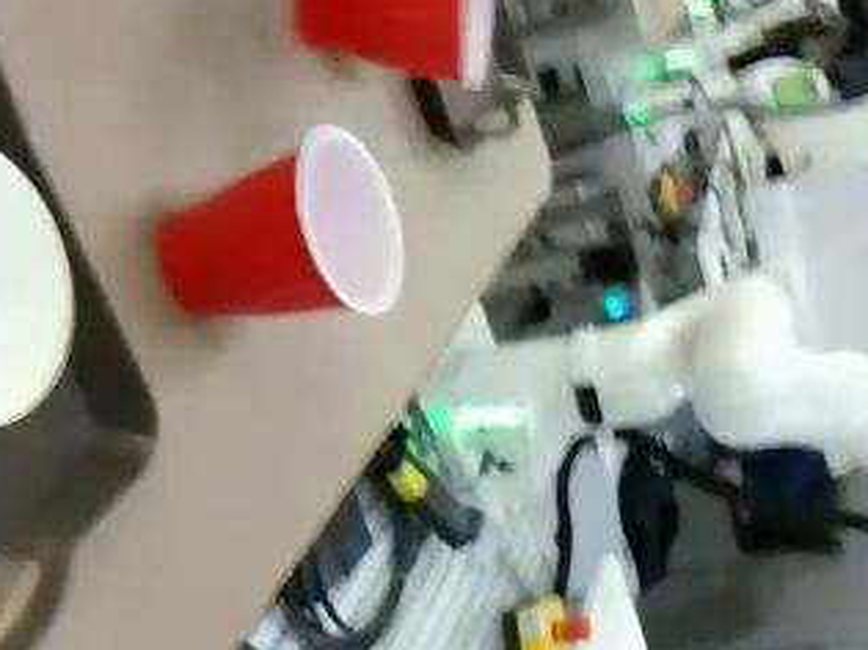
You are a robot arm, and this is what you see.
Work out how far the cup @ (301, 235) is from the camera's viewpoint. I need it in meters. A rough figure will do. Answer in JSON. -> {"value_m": 0.47}
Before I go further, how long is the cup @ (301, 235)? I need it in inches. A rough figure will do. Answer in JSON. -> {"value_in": 5}
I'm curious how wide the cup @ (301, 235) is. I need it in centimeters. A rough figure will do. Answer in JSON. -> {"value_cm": 8}
